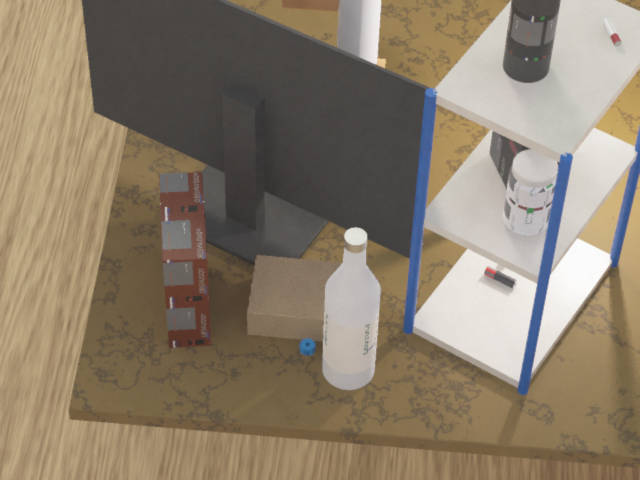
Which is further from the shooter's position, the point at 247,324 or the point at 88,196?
the point at 88,196

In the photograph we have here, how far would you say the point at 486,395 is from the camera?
102.47 inches

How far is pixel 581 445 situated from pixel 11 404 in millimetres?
1517

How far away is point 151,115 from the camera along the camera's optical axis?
276.1 centimetres

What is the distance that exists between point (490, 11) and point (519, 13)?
0.900 metres

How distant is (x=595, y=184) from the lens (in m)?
2.518

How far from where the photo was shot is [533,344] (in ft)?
8.234

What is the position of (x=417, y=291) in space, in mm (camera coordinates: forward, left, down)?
(2601, -140, 74)

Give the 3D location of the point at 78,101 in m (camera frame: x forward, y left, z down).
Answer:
(4.237, 0.565, -0.324)

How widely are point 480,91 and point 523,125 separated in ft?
0.251

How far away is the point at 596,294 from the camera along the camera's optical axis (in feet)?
8.936

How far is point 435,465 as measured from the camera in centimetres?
362.2

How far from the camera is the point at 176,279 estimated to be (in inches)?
99.24

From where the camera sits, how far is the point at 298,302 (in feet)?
8.640

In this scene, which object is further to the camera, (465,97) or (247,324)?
(247,324)

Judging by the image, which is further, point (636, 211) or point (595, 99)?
point (636, 211)

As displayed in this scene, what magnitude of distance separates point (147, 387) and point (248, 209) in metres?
0.329
